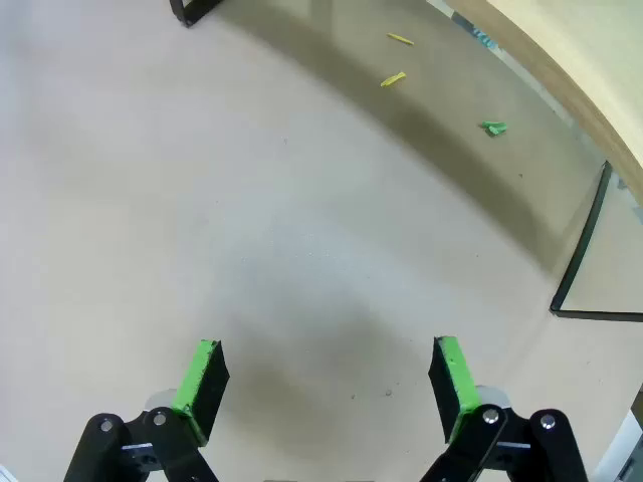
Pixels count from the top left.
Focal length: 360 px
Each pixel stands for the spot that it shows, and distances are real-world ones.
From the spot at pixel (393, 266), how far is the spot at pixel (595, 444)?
They're about 12.3 in apart.

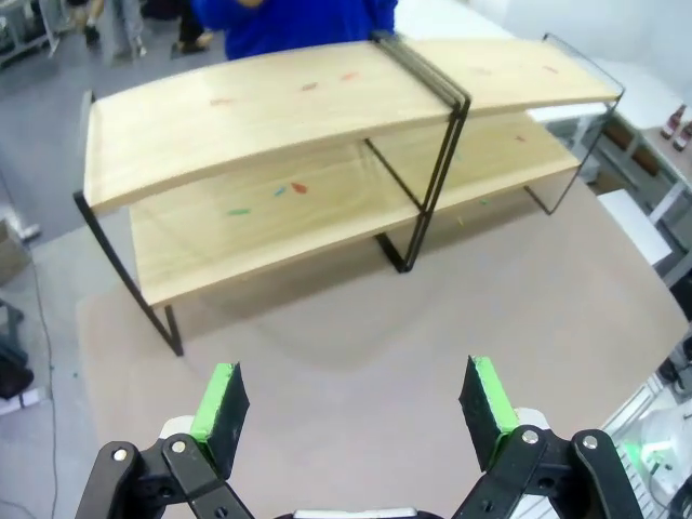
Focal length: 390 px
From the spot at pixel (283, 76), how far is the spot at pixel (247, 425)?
They're about 18.5 in apart.

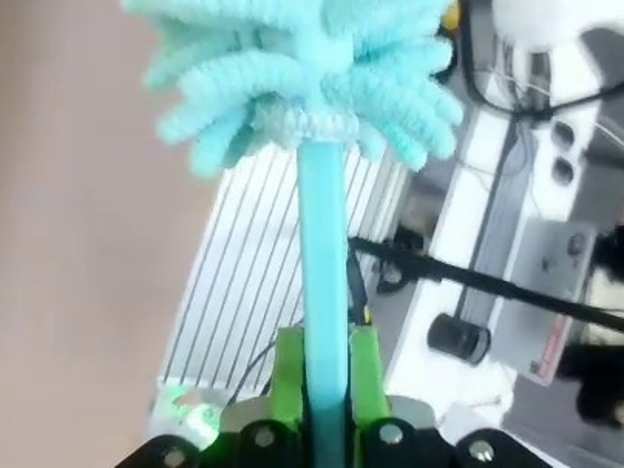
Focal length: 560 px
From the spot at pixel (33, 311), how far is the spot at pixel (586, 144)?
They're about 54.1 in apart.

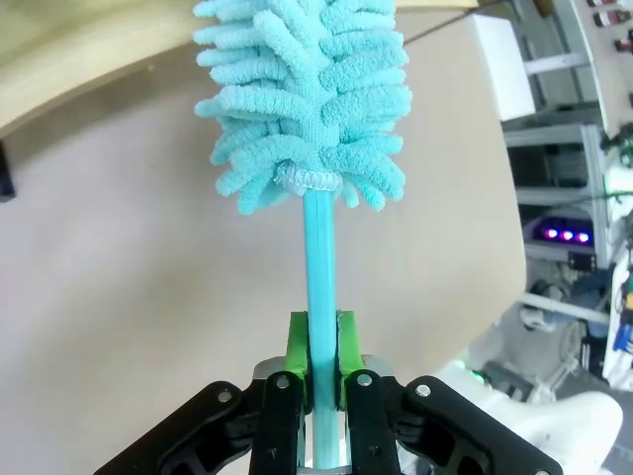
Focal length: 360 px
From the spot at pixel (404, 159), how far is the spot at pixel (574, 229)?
They're about 69.0 in apart.

